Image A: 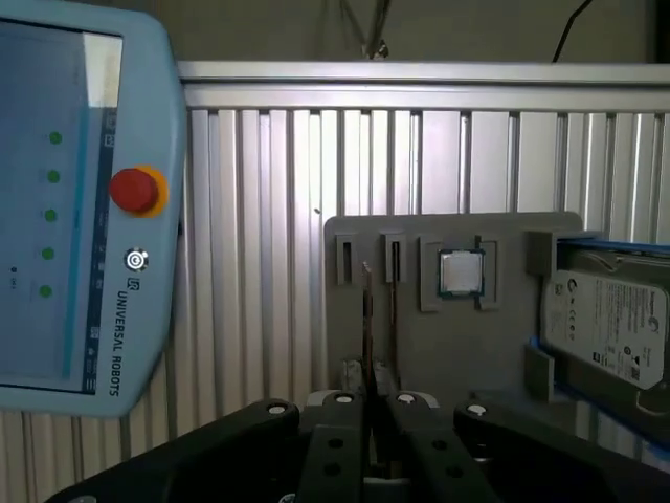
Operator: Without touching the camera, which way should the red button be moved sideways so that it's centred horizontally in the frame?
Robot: Right.
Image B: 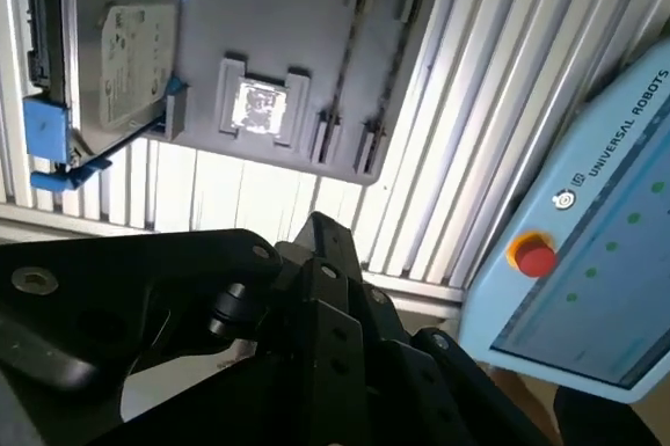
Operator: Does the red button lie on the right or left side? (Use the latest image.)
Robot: Right.
